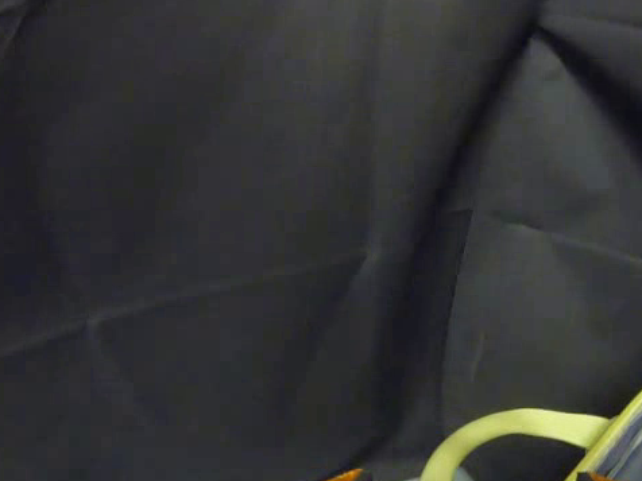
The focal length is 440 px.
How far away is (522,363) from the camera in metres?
0.646

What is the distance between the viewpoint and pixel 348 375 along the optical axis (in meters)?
0.647

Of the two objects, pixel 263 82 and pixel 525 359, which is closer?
pixel 263 82

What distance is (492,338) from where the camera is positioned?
2.208ft

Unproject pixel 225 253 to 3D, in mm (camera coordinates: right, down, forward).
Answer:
(-110, 15, 489)

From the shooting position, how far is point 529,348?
0.634m

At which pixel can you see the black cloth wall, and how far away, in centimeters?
(223, 205), 46.7 centimeters

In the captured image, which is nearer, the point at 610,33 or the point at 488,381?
the point at 610,33

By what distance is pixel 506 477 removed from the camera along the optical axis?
700mm

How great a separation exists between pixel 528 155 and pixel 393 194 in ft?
0.755

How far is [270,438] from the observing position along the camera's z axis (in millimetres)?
633

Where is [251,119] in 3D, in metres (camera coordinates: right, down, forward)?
(-0.081, -0.143, 0.440)

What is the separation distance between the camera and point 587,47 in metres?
0.473

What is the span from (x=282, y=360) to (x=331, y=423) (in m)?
0.199

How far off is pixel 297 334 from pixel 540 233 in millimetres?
402

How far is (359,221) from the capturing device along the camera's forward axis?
0.542m
